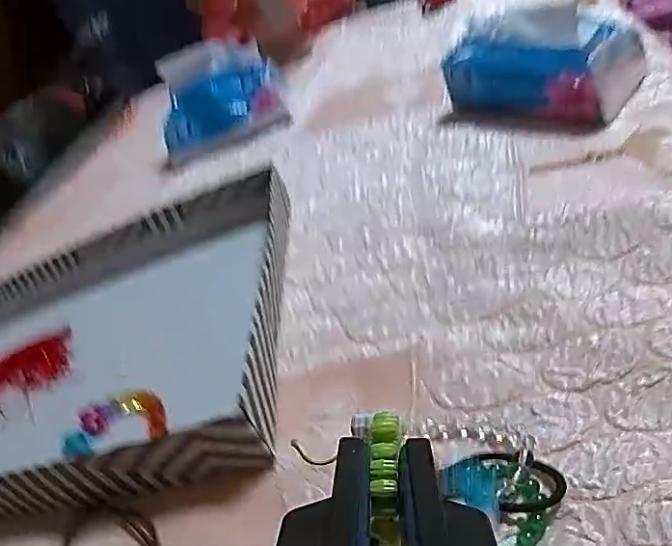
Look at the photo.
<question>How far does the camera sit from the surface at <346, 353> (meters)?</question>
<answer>0.290 meters</answer>
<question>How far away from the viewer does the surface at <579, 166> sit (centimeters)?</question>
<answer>34.2 centimeters</answer>
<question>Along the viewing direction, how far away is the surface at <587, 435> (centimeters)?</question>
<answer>20.4 centimeters</answer>
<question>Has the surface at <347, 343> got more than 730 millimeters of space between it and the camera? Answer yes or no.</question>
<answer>No</answer>
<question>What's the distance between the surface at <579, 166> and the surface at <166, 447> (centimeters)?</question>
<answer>28.2 centimeters</answer>
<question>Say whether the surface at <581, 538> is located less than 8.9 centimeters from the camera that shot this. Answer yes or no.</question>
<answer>No</answer>
